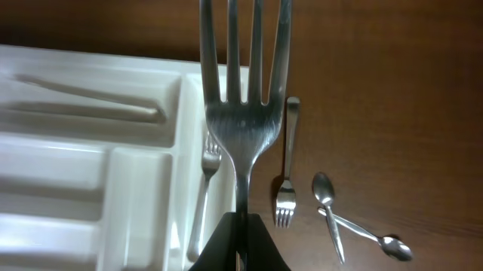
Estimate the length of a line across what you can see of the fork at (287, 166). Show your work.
Physical size ≈ 18.7 cm
Endpoints: (284, 227), (292, 97)
Size in pixels = √((292 - 284)² + (227 - 97)²) = 130 px
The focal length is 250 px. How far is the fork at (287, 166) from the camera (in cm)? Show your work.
Distance = focal length × physical size / size in pixels = 250 × 18.7 / 130 = 36.0 cm
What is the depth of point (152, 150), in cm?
30.9
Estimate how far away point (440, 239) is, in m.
0.35
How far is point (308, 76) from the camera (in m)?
0.36
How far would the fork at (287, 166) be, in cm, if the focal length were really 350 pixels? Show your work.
Distance = focal length × physical size / size in pixels = 350 × 18.7 / 130 = 50.3 cm
